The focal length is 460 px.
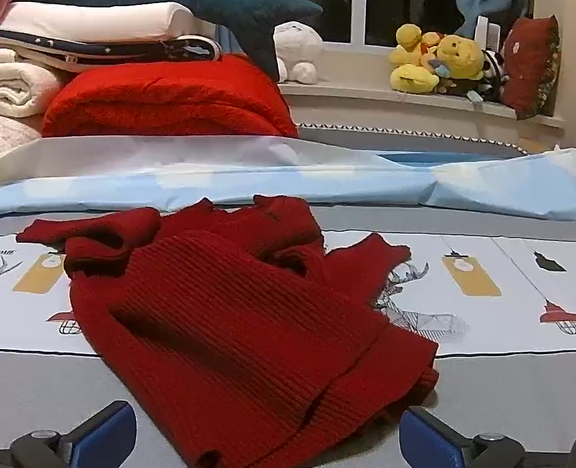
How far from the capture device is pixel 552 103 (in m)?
1.436

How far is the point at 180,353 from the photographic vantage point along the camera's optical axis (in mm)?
419

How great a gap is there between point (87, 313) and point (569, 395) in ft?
1.779

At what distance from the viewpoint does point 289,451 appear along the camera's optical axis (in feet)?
1.100

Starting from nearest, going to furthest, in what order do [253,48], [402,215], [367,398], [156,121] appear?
1. [367,398]
2. [402,215]
3. [156,121]
4. [253,48]

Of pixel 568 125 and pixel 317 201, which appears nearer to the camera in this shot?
pixel 317 201

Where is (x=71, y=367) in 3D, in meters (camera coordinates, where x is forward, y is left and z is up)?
(0.429, 0.225, -0.133)

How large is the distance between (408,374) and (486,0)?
6.495 feet

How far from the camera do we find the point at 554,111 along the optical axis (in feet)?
4.774

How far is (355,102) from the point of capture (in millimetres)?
1460

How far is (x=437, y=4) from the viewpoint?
2081 mm

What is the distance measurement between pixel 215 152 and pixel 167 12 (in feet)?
1.207

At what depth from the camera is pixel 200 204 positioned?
79.1cm

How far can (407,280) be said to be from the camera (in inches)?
24.39

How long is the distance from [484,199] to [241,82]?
1.891 ft

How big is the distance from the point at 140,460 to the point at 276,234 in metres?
0.330

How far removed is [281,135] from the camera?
1.014 metres

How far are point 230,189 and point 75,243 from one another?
1.153 feet

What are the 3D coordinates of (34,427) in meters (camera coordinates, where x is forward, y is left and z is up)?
(0.348, 0.232, -0.170)

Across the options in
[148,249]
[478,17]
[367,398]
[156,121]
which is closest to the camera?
[367,398]

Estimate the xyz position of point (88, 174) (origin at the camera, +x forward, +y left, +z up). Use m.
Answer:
(0.949, 0.434, 0.142)

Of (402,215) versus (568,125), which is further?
(568,125)

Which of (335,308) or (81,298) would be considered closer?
(335,308)
